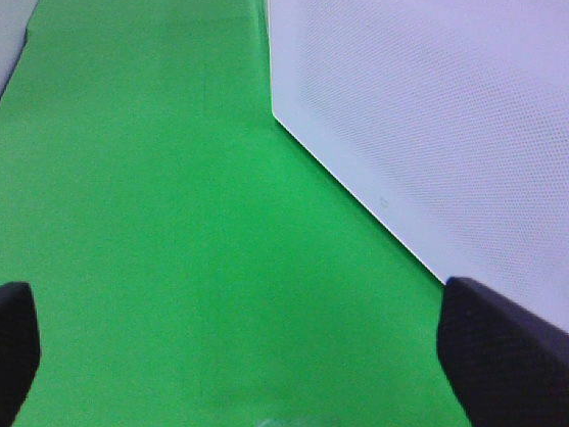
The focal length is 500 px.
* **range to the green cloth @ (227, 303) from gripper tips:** 305 millimeters
